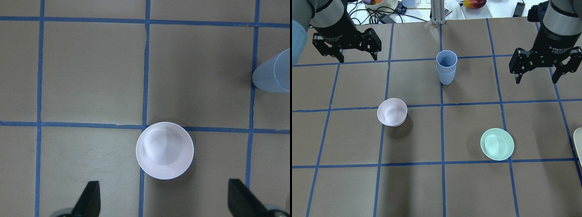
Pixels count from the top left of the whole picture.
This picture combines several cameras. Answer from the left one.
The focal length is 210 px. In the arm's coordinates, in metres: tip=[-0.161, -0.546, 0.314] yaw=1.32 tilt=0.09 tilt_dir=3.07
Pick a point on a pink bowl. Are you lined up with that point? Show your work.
Pink bowl: at (165, 150)
Where the gripper would land: (154, 132)
Offset right in the picture ≈ 0.024 m
Offset up in the picture ≈ -0.040 m
Picture right, in the arm's axes = (cos(yaw), sin(yaw)) = (cos(1.32), sin(1.32)) = (0.248, 0.969)
Picture up, in the arm's axes = (-sin(yaw), cos(yaw)) = (-0.969, 0.248)
Move = offset right * picture right + offset up * picture up = 0.024 * (0.248, 0.969) + (-0.040) * (-0.969, 0.248) = (0.045, 0.013) m
Target = tip + move = (-0.161, -0.546) + (0.045, 0.013) = (-0.116, -0.533) m
Distance to move = sqrt(0.045^2 + 0.013^2) = 0.047 m
Lined up (within 0.02 m)? 0.047 >= 0.02, so no
